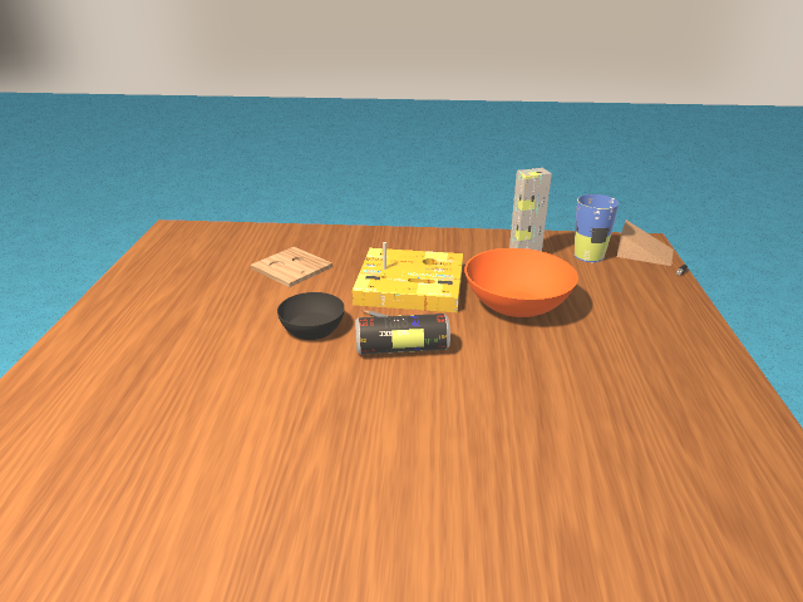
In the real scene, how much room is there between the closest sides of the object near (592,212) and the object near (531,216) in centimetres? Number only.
5.8
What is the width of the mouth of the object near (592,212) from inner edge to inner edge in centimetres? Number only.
7.0
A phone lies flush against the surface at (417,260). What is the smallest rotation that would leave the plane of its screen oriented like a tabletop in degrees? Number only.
1
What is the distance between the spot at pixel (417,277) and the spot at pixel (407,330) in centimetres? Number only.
19.1
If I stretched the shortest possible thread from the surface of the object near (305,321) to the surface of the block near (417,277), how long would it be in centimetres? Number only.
3.9
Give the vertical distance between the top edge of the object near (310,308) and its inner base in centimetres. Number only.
3.0
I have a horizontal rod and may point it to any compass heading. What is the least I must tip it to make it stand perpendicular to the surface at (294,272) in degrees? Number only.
88
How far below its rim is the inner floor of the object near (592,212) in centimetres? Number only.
10.4
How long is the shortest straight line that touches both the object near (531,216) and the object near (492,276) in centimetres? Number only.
6.7
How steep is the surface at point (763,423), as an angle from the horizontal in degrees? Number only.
0
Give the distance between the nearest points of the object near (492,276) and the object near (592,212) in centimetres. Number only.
12.3
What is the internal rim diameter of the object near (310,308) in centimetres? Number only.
10.0
